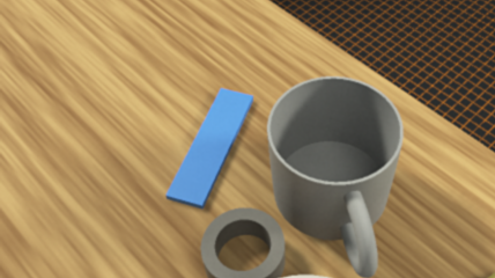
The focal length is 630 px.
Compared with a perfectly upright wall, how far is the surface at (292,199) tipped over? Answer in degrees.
2
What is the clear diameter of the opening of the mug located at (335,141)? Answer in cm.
7.3
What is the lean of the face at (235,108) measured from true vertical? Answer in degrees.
90
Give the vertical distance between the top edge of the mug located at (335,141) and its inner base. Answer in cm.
6.2
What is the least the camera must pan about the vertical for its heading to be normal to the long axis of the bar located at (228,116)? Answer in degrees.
70
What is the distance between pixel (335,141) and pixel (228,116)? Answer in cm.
7.7
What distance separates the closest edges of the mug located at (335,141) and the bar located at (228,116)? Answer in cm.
3.5
